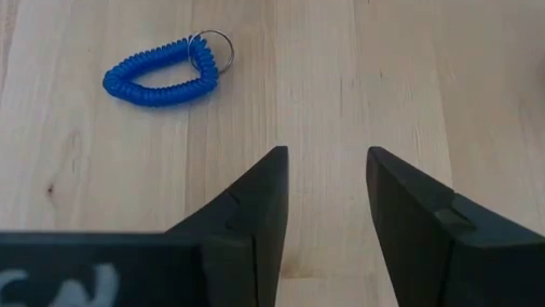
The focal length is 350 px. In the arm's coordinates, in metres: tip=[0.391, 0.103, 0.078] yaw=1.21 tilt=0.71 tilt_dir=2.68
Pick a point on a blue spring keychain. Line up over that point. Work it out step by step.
Blue spring keychain: at (189, 48)
Where the gripper would land: (301, 198)
Offset right in the picture ~ -0.061 m
Offset up in the picture ~ 0.075 m
Picture right, in the arm's axes = (cos(yaw), sin(yaw)) = (cos(1.21), sin(1.21)) = (0.353, 0.936)
Picture up, in the arm's axes = (-sin(yaw), cos(yaw)) = (-0.936, 0.353)
Move = offset right * picture right + offset up * picture up = -0.061 * (0.353, 0.936) + 0.075 * (-0.936, 0.353) = (-0.092, -0.031) m
Target = tip + move = (0.391, 0.103) + (-0.092, -0.031) = (0.299, 0.072) m
Distance to move = sqrt((-0.092)**2 + (-0.031)**2) = 0.097 m
Lined up before the move (within 0.02 m)? 0.097 >= 0.02, so no
